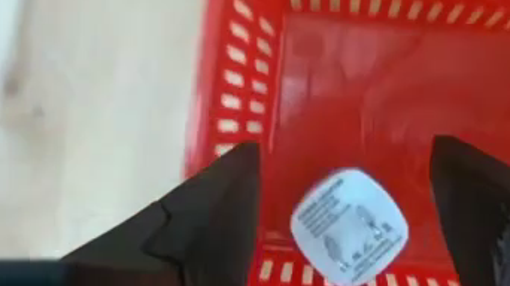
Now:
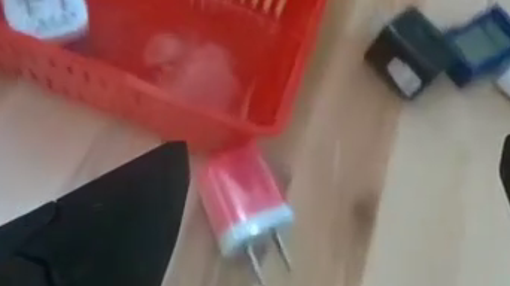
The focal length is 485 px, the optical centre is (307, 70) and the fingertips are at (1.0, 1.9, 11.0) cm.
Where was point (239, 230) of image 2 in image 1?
out of view
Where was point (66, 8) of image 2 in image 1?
[374, 221]
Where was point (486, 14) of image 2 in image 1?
out of view
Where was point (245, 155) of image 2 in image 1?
out of view
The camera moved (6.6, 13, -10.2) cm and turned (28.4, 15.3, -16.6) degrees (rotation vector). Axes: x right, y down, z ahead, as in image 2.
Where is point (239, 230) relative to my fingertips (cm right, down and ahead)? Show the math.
Match in image 1: out of view, so can't triangulate
Estimated depth: about 18.5 cm
Right of the camera = (x - centre x) * depth / focal length = (239 - 307) * 18.5 / 485 = -2.6 cm
Down from the camera = (y - centre y) * depth / focal length = (230 - 70) * 18.5 / 485 = 6.1 cm
Offset = (right, down, depth) - fingertips = (-2.6, 6.1, 18.5) - (1.0, 1.9, 11.0) = (-3.6, 4.2, 7.5) cm
If I closed now, would that point be between the fingertips? no
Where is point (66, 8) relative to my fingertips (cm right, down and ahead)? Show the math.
Match in image 1: (374, 221)
Lens distortion: small
Without the rotation = (374, 221) rotated by (-28.4, -15.3, 16.6) degrees = (134, 567)
Parallax in y = 567 - 8 = 559 px
Pixels from centre = 567 - 70 = 497 px
Depth = (focal length * move down - pixels from centre * move ahead) / parallax = (485 * 13 - 497 * (-10.2)) / 559 = (6305 - (-5069.4)) / 559 = 11374.4 / 559 = 20.3 cm
Right of the camera = (x - centre x) * depth / focal length = (66 - 307) * 20.3 / 485 = -10.1 cm
Down from the camera = (y - centre y) * depth / focal length = (8 - 70) * 20.3 / 485 = -2.6 cm
Offset = (right, down, depth) - fingertips = (-10.1, -2.6, 20.3) - (1.0, 1.9, 11.0) = (-11.1, -4.5, 9.3) cm
If I closed now, would that point be between the fingertips? no
